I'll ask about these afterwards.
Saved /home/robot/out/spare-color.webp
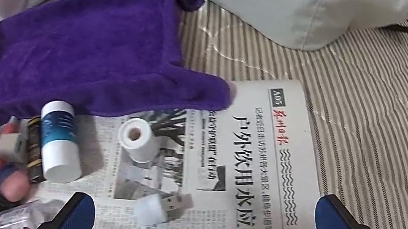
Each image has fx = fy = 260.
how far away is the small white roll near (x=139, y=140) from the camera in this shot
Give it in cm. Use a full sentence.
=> In this image, the depth of the small white roll near (x=139, y=140) is roughly 20.4 cm.
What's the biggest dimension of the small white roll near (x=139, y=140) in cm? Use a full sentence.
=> End to end, the small white roll near (x=139, y=140) spans about 4.3 cm.
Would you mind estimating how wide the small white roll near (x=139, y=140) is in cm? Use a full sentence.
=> A gripper closing on the small white roll near (x=139, y=140) needs an opening of about 2.7 cm.
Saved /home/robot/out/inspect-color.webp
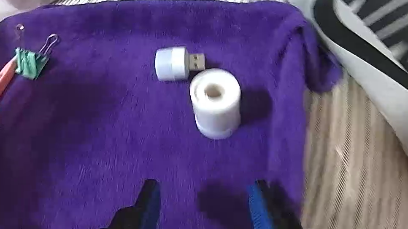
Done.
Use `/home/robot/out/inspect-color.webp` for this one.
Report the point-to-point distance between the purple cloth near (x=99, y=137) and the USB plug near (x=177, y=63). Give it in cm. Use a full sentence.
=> A straight line from the purple cloth near (x=99, y=137) to the USB plug near (x=177, y=63) would be 7.7 cm long.
